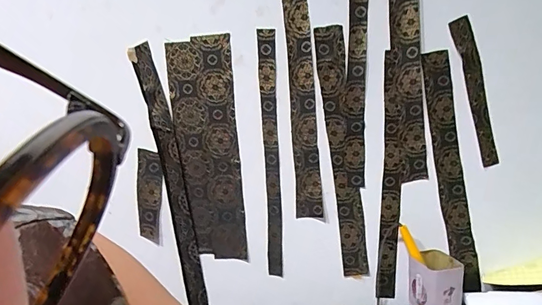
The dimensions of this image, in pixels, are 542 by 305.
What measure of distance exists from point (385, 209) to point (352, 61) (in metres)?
0.268

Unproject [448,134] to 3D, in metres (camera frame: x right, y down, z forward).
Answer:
(0.302, -0.030, 0.686)

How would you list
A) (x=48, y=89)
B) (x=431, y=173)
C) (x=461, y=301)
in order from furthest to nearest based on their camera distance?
1. (x=431, y=173)
2. (x=461, y=301)
3. (x=48, y=89)

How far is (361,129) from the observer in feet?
2.294

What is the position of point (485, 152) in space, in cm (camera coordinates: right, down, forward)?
(36.7, 0.0, 68.7)

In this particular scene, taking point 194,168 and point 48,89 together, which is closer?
point 48,89

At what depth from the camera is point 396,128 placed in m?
0.693

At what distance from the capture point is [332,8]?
67.8cm

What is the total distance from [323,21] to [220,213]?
0.388 m

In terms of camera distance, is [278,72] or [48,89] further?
[278,72]

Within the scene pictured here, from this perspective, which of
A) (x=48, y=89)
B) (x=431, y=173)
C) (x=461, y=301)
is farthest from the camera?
(x=431, y=173)

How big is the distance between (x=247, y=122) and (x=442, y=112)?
0.334m

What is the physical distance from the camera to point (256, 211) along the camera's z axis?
743 millimetres

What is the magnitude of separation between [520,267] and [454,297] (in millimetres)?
136

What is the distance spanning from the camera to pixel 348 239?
0.741 metres

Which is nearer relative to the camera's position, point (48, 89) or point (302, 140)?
point (48, 89)

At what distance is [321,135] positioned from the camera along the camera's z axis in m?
0.704

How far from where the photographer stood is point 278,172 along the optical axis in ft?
2.382

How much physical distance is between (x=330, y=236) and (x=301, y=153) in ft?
0.529

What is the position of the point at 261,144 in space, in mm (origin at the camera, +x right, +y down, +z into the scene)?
(-17, -15, 720)

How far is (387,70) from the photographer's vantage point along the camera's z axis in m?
0.679

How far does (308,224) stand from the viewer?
73.7 centimetres

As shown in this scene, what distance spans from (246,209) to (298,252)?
0.127m
